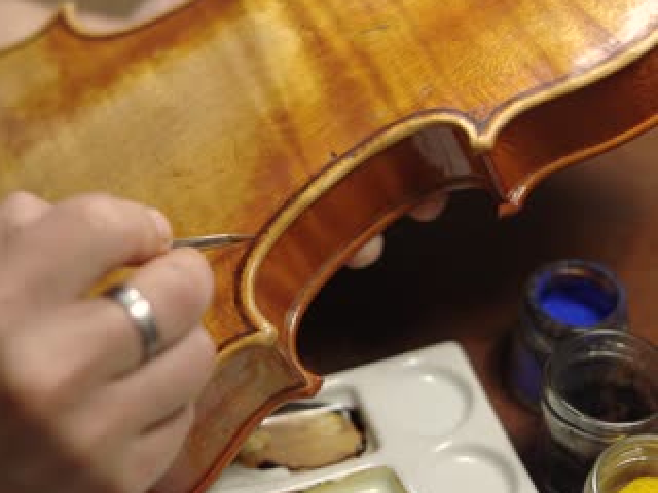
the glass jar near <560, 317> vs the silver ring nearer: The silver ring.
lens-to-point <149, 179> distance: 19.8 in.
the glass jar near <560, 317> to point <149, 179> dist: 6.3 in.
